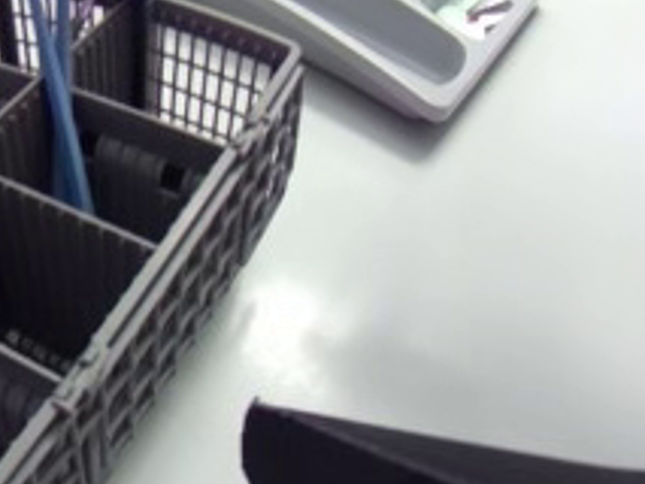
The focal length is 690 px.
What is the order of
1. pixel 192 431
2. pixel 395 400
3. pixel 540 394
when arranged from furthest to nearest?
pixel 540 394 → pixel 395 400 → pixel 192 431

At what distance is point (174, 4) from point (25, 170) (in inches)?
3.67

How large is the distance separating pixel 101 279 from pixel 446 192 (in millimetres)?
243

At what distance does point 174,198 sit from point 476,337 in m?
0.179

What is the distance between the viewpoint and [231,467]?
26.9 cm

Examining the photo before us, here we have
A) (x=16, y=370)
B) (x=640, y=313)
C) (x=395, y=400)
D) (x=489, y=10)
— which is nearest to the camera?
(x=16, y=370)

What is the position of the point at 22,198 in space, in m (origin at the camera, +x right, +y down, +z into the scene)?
(-0.091, -0.014, 0.196)

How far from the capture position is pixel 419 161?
1.355 ft

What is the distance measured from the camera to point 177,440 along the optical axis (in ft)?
0.886

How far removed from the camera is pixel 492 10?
0.552 metres

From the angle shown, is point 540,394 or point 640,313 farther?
point 640,313

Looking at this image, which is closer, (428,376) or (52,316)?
(52,316)

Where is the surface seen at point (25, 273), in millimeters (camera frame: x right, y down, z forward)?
(-103, 11, 223)

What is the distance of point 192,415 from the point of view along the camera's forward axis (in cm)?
27.9

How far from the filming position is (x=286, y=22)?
419 millimetres

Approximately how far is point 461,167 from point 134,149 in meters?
0.239

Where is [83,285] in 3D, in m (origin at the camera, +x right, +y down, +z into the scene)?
(-0.078, 0.015, 0.215)

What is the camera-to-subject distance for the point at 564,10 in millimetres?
604

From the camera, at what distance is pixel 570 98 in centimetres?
50.4

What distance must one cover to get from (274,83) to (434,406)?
0.162 metres

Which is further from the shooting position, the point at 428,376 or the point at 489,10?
the point at 489,10

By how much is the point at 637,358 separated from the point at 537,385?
0.256ft

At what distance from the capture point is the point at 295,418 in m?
0.102
